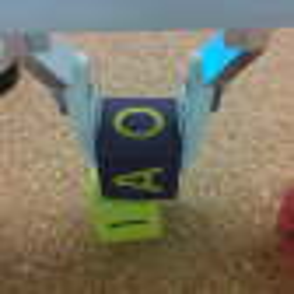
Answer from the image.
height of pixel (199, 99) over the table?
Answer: About 8.0 cm
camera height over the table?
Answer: About 18.4 cm
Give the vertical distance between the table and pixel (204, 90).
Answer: About 8.5 cm
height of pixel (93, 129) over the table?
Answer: About 6.5 cm
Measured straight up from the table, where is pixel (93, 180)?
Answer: About 3.4 cm
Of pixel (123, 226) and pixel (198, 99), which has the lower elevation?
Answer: Pixel (123, 226)
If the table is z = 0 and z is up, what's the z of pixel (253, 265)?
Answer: About 0.0 cm
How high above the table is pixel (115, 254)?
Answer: About 0.0 cm
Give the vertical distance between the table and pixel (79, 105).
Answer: About 8.0 cm
